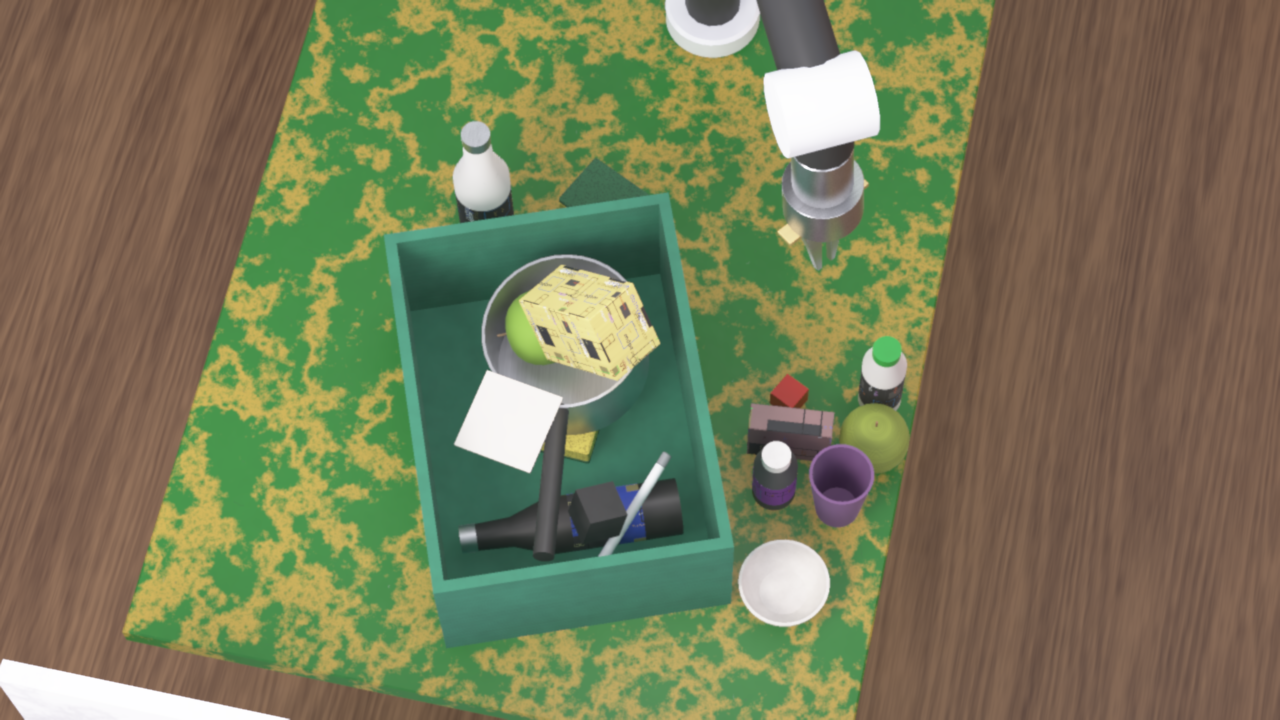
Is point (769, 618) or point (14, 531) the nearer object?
point (769, 618)

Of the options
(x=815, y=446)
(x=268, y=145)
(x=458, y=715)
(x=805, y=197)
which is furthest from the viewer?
(x=268, y=145)

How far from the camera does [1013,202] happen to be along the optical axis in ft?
13.536

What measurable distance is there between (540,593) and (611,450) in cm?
24.5

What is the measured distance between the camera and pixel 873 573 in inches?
116.84

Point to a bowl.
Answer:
(784, 583)

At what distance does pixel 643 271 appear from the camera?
309.8cm

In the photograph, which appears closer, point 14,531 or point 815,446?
point 815,446

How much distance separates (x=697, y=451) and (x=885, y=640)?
39.13 inches

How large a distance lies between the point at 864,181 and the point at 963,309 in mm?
1226

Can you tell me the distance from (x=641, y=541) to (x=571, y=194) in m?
0.406

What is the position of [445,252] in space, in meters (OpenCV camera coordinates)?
(-0.205, -0.113, 2.981)

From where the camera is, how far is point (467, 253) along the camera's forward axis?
2.991 m

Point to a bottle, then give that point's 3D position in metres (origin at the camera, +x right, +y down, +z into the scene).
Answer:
(481, 178), at (-0.166, -0.191, 2.975)

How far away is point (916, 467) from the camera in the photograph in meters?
3.958

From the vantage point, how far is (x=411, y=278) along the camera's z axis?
3023 mm

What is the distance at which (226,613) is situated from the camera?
2.959 m

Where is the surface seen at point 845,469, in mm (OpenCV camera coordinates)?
(215, 115, 2966)

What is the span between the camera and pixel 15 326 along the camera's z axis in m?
4.065
